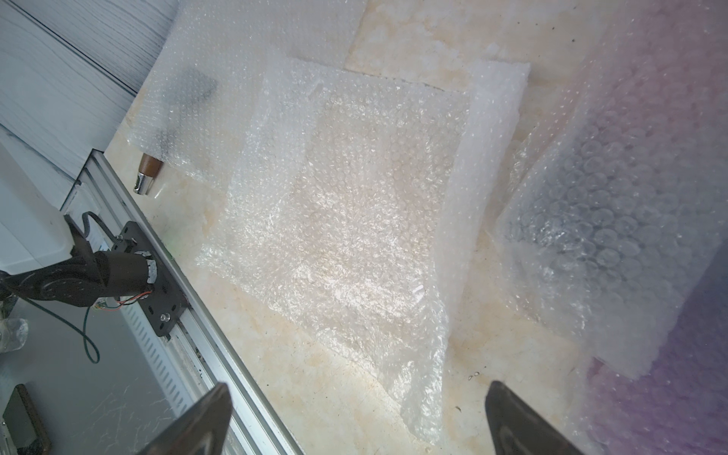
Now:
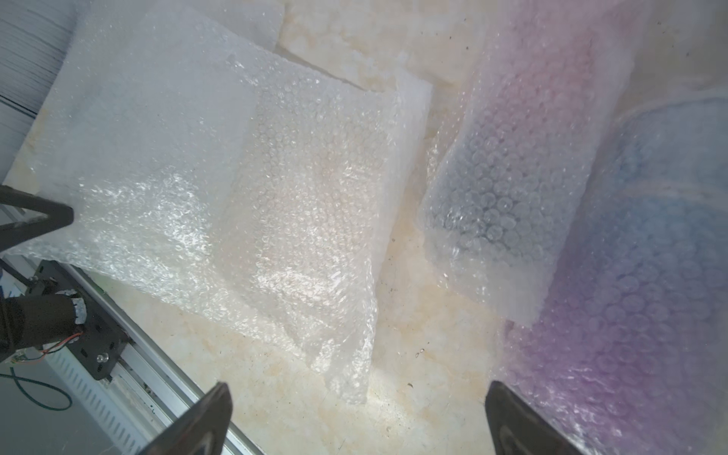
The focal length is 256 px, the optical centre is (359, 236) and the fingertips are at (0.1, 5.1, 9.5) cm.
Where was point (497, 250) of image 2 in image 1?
[608, 279]
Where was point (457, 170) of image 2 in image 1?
[560, 178]
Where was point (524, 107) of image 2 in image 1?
[667, 108]
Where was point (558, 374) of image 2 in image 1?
[674, 447]
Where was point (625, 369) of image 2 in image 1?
out of view
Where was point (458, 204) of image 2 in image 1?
[559, 218]
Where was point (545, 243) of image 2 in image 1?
[676, 279]
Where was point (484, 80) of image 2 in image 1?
[606, 74]
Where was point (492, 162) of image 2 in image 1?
[612, 172]
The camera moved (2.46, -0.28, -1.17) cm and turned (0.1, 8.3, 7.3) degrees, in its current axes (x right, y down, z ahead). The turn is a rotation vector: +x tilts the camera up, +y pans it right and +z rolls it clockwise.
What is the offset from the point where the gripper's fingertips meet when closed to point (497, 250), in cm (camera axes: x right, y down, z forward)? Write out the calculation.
In image 1: (608, 279)
Lens distortion: small
Corrected for the turn = (608, 279) rotated by (-0.1, -8.3, -7.3) degrees = (547, 248)
Shift in x = 547 - 497 = 50 px
Pixels from centre = 547 - 359 = 188 px
Depth = (focal length × move right - pixels from centre × move ahead) / shift = (256 × 2.46 - 188 × (-1.17)) / 50 = (629.76 - (-219.96)) / 50 = 849.72 / 50 = 17.0 cm
Right of the camera = (x - centre x) × depth / focal length = (497 - 359) × 17.0 / 256 = 9.2 cm
Down from the camera = (y - centre y) × depth / focal length = (250 - 236) × 17.0 / 256 = 0.9 cm
Offset = (right, down, depth) - fingertips = (9.2, 0.9, 17.0) - (0.1, 5.1, 9.5) = (9.1, -4.2, 7.5) cm
Between the fingers? no
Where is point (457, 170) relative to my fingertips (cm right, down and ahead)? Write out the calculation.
In image 1: (560, 178)
Lens distortion: small
Corrected for the turn = (560, 178) rotated by (-0.1, -8.3, -7.3) degrees = (498, 163)
Shift in x = 498 - 457 = 41 px
Pixels from centre = 498 - 359 = 139 px
Depth = (focal length × move right - pixels from centre × move ahead) / shift = (256 × 2.46 - 139 × (-1.17)) / 41 = (629.76 - (-162.63)) / 41 = 792.39 / 41 = 19.3 cm
Right of the camera ≈ 7.4 cm
Down from the camera ≈ -4.7 cm
Offset = (right, down, depth) - fingertips = (7.4, -4.7, 19.3) - (0.1, 5.1, 9.5) = (7.3, -9.8, 9.8) cm
Between the fingers? no
